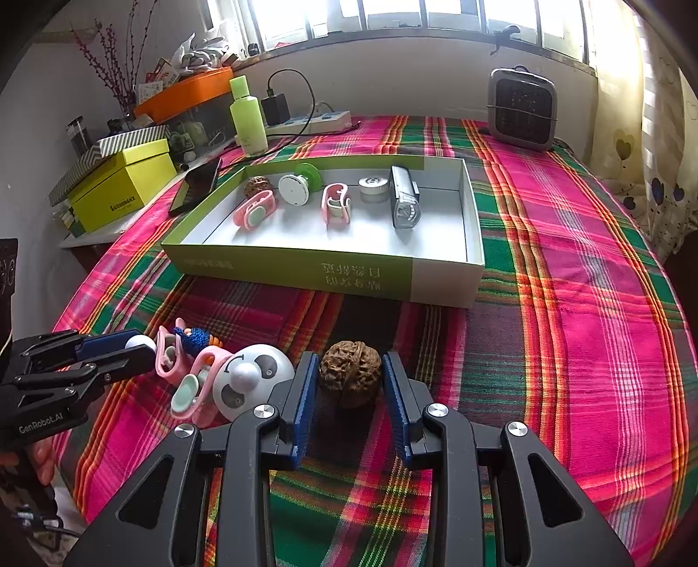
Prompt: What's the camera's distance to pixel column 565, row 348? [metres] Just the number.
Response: 0.117

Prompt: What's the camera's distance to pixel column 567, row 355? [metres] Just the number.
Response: 0.113

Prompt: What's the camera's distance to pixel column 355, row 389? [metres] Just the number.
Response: 0.108

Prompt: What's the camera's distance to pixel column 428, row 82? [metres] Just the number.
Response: 0.452

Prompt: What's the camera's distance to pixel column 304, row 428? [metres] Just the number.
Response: 0.081

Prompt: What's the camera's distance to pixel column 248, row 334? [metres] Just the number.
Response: 0.162

